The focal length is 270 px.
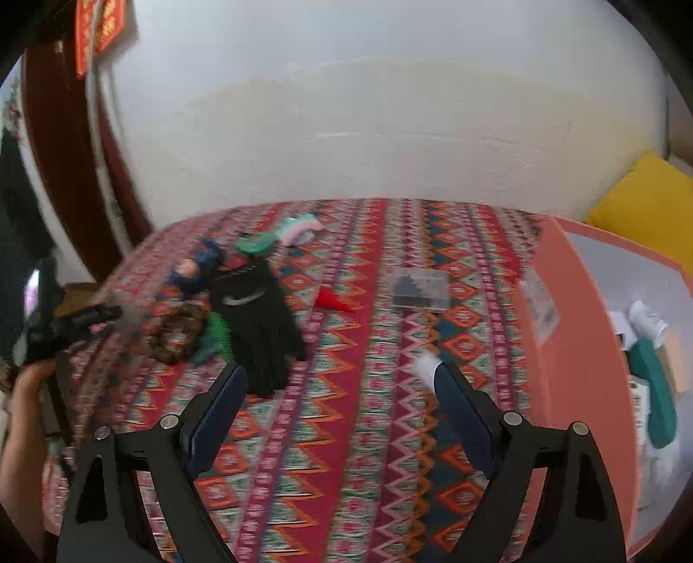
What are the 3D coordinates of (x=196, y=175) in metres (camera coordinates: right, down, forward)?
(-0.408, -0.338, 0.616)

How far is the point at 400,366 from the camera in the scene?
0.262 m

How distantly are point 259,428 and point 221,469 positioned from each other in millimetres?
60

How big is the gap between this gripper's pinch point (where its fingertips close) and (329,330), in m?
0.176

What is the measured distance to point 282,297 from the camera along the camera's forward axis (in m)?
0.331

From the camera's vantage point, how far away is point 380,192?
22.68 inches

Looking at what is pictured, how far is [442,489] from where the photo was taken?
0.555ft

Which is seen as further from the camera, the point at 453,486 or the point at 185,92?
the point at 185,92

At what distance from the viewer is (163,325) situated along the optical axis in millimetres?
328

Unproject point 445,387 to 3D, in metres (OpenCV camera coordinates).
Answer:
(0.043, 0.038, 0.099)

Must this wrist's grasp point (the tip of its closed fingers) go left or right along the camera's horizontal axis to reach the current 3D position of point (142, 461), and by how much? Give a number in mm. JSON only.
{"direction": "left", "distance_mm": 61}

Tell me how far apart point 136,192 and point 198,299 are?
2.273 ft

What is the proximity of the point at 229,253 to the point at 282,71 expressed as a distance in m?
0.408

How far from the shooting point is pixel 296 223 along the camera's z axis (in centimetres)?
45.4

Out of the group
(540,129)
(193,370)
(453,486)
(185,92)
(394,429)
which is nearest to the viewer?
(453,486)

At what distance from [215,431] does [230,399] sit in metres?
0.016

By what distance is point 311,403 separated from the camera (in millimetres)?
244

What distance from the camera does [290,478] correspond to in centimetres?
19.2

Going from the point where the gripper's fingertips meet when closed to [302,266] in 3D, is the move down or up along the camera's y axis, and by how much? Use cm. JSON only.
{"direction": "up", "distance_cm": 8.0}

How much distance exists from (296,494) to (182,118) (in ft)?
2.642

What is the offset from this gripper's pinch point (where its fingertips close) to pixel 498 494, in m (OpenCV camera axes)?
(0.037, 0.011, -0.088)

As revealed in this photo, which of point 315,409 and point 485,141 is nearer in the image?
point 315,409

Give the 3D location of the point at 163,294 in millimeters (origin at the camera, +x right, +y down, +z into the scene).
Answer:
(-310, -1, 392)

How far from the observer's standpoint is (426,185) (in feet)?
1.763

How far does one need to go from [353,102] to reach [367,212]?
244mm

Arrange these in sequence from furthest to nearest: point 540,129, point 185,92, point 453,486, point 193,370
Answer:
1. point 185,92
2. point 540,129
3. point 193,370
4. point 453,486

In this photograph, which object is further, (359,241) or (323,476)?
(359,241)
